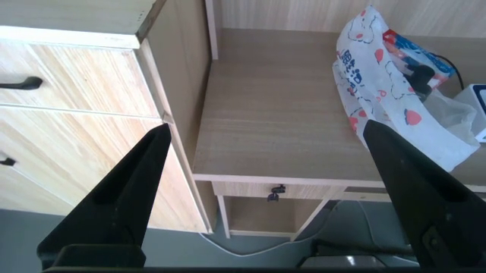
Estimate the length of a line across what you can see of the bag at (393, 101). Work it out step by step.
Physical size ≈ 32.7 cm
Edge pixels: (337, 44), (457, 165)
Size in the image = √((457 − 337)² + (165 − 44)²) = 170 px
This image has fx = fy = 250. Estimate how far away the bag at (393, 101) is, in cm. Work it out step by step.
Depth = focal length × physical size ÷ size in the image = 250 × 32.7 ÷ 170 = 48.1 cm
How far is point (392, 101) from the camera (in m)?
0.437
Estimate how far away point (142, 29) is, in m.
0.288
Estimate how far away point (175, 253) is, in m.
1.031
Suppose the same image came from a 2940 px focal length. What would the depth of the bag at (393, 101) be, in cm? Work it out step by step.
Depth = focal length × physical size ÷ size in the image = 2940 × 32.7 ÷ 170 = 565.5 cm
